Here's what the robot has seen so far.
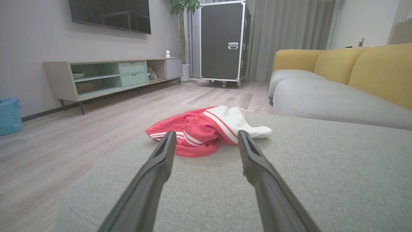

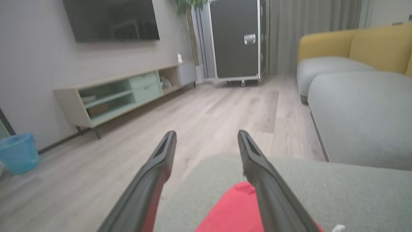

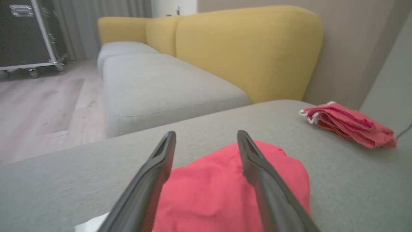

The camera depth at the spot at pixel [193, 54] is 119 cm.
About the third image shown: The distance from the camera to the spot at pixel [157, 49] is 190 cm.
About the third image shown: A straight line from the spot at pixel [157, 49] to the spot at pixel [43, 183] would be 199 cm long.
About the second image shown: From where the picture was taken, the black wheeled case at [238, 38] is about 227 cm away.
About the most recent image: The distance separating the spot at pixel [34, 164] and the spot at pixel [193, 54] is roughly 113 cm.
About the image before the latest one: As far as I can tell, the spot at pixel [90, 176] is 100 cm from the camera.
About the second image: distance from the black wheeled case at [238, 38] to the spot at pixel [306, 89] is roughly 128 cm
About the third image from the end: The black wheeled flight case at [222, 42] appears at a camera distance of 254 cm.
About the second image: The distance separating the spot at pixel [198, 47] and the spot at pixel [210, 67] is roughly 50 cm.
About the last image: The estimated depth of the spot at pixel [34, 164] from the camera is 23 cm.
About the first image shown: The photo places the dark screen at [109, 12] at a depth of 185 cm.
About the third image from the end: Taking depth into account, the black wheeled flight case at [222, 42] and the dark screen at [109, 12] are 160 cm apart.
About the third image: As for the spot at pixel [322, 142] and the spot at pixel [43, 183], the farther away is the spot at pixel [322, 142].
